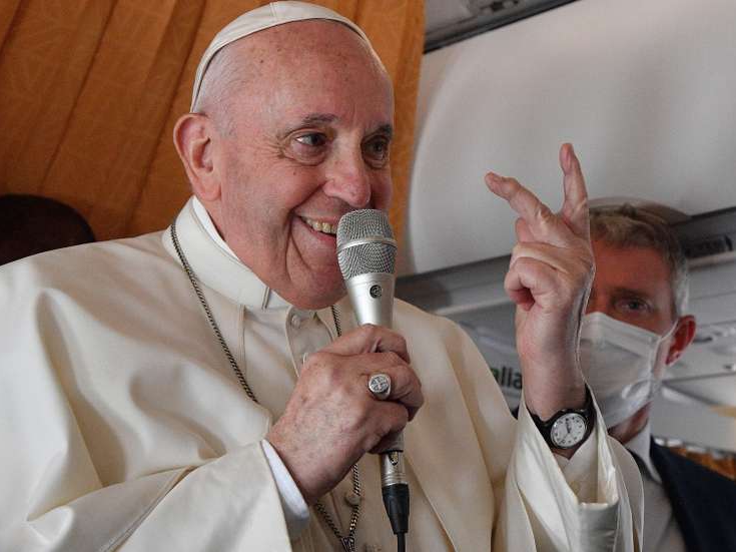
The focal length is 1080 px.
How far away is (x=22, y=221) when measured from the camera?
3.13 meters

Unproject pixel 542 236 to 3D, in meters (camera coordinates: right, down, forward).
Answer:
(0.34, -0.08, 2.14)

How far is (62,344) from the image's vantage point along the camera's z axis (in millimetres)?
2129

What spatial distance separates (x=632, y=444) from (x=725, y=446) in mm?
3348

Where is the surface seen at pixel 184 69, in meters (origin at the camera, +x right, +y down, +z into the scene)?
(-0.62, -0.70, 3.64)

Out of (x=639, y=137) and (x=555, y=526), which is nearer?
(x=555, y=526)

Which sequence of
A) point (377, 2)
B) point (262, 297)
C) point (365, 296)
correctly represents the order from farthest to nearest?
point (377, 2) → point (262, 297) → point (365, 296)

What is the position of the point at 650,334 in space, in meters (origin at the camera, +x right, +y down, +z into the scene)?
(0.94, 0.19, 3.62)

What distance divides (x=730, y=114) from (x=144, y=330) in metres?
2.37

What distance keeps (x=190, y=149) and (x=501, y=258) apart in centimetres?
219

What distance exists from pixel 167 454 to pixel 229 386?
0.73 ft

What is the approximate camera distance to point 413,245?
449cm

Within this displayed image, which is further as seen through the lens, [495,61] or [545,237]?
[495,61]

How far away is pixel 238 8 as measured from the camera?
3.69m

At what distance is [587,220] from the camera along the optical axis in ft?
7.24

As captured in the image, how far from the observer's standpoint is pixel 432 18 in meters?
4.88

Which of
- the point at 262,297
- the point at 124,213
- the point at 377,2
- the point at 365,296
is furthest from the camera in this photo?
the point at 377,2

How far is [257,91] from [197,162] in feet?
0.87

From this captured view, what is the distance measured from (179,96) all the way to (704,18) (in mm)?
1910

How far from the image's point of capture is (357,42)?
2412mm

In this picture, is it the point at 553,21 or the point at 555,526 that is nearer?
the point at 555,526

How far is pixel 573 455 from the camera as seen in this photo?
7.08 ft

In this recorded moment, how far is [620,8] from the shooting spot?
14.1ft
